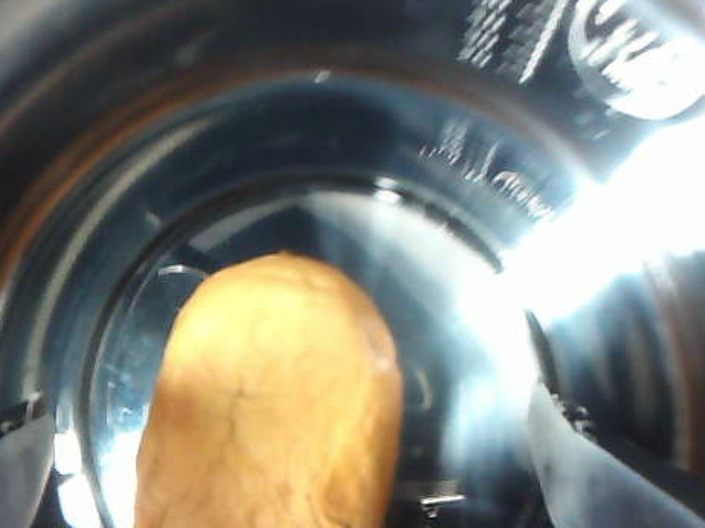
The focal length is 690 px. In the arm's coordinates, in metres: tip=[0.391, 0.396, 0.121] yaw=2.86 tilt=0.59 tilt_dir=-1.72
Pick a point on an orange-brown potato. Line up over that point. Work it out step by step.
Orange-brown potato: pixel (270, 438)
Spot straight below the gripper: (295, 414)
Offset right in the picture ~ -0.004 m
Offset up in the picture ~ -0.004 m
Picture right, in the arm's axes = (cos(yaw), sin(yaw)) = (cos(2.86), sin(2.86)) = (-0.961, 0.278)
Picture up, in the arm's axes = (-sin(yaw), cos(yaw)) = (-0.278, -0.961)
Move = offset right * picture right + offset up * picture up = -0.004 * (-0.961, 0.278) + (-0.004) * (-0.278, -0.961) = (0.005, 0.003) m
Goal = tip + move = (0.391, 0.396) + (0.005, 0.003) = (0.396, 0.399) m
Distance to move = sqrt(0.005**2 + 0.003**2) = 0.006 m
Already lined up (within 0.02 m)? 0.006 < 0.02, so yes
